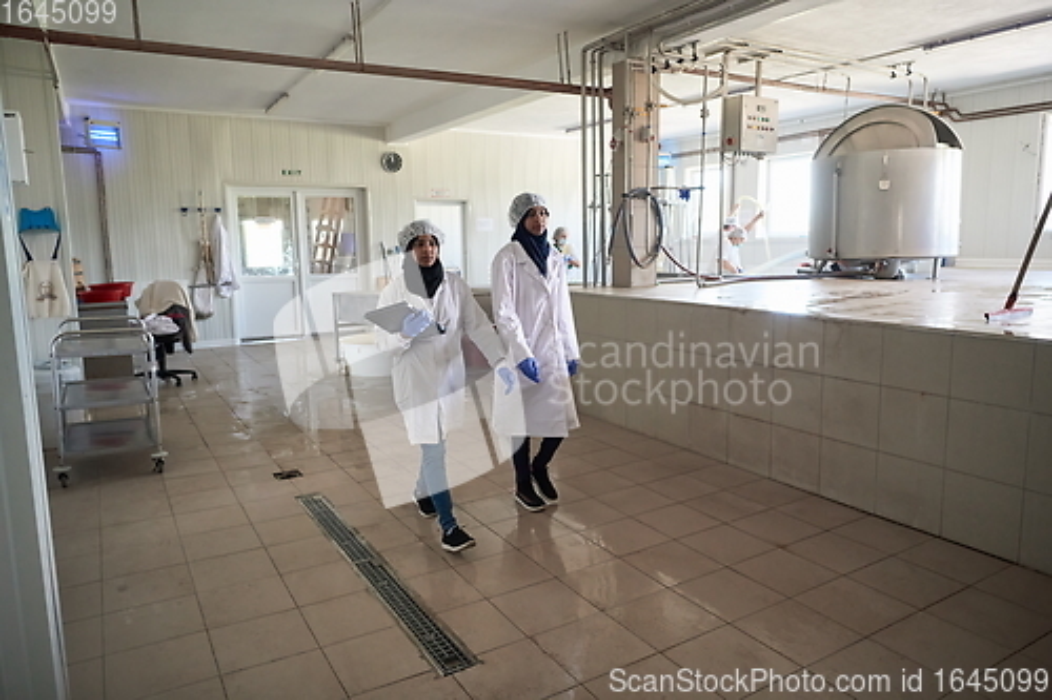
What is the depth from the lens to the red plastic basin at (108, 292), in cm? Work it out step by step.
Opposite edges: (88, 290), (133, 286)
Actual size across the view ≈ 36.5 cm
Size in the image = sqrt((133 - 88)^2 + (290 - 286)^2) = 45 px
Focal length ≈ 700 px
Distance from the camera = focal length * actual size / size in the image = 700 * 36.5 / 45 = 567.8 cm
